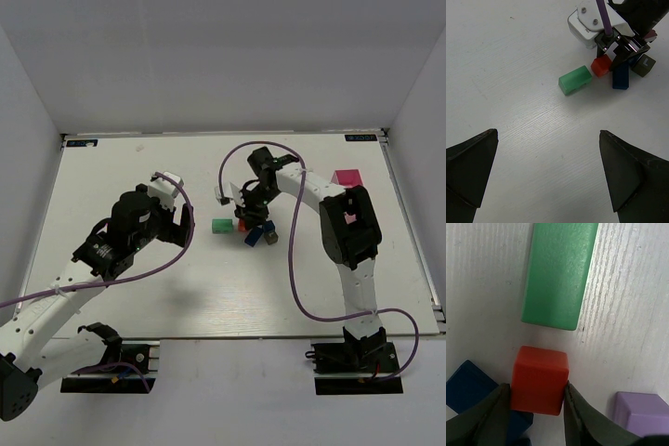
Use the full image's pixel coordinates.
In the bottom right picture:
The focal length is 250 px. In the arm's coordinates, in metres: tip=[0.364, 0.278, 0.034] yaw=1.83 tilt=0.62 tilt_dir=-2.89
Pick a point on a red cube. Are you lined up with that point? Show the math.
Red cube: at (540, 372)
Going straight down, the gripper lands at: (536, 389)
Error right in the image ≈ 0.002 m
Error up in the image ≈ 0.014 m
Image right, in the arm's axes = (cos(yaw), sin(yaw)) = (cos(1.83), sin(1.83)) = (-0.256, 0.967)
Image up, in the arm's axes = (-sin(yaw), cos(yaw)) = (-0.967, -0.256)
Move = error right × image right + error up × image up = 0.002 × (-0.256, 0.967) + 0.014 × (-0.967, -0.256) = (-0.014, -0.002) m
New position = tip + move = (0.364, 0.278) + (-0.014, -0.002) = (0.350, 0.276) m
Distance to move = √((-0.014)² + (-0.002)²) = 0.014 m
Lined up (within 0.02 m)? 0.014 < 0.02, so yes
